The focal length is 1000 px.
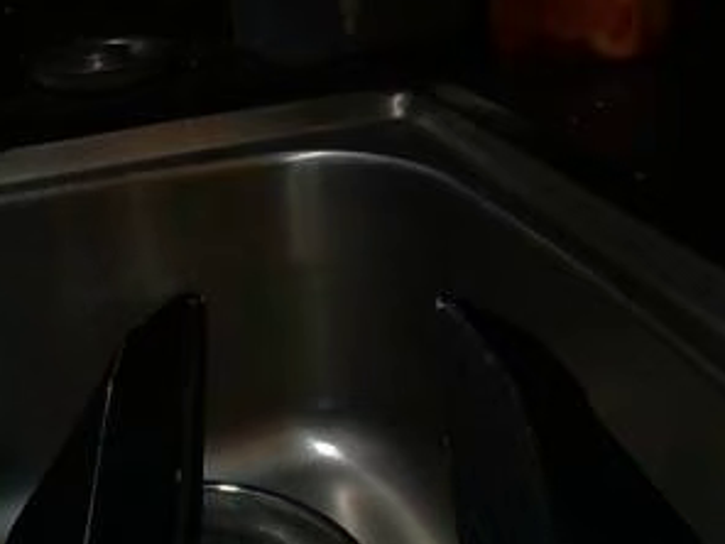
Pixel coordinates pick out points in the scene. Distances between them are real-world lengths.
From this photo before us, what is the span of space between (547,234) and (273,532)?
0.181 meters

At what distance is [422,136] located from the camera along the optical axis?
53.4 cm

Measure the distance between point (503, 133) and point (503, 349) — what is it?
0.378 metres

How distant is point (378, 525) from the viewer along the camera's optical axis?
0.522 metres

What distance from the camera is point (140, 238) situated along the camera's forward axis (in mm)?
509

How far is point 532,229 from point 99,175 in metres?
0.220

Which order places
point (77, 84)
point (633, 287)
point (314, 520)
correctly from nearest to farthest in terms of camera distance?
point (633, 287) < point (314, 520) < point (77, 84)

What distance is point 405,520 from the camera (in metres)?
0.521

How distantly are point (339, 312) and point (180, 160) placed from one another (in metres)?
0.118

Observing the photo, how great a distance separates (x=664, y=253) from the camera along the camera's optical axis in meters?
0.360

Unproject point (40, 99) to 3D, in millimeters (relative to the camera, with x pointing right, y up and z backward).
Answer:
(-174, 93, -518)

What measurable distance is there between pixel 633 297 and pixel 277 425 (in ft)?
0.829

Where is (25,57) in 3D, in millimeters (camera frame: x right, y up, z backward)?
(-195, 124, -555)

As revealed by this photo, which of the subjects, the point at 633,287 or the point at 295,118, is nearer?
the point at 633,287

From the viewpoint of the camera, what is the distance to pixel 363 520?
0.525 m

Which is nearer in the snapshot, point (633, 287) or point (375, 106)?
point (633, 287)

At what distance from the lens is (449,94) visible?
0.522 metres

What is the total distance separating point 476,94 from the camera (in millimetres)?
512

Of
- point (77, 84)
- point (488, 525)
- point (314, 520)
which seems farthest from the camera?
point (77, 84)

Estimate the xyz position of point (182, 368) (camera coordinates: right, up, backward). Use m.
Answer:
(-0.017, -0.009, -0.094)

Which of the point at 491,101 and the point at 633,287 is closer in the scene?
the point at 633,287

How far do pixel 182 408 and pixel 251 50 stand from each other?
19.98 inches

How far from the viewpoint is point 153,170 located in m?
0.504
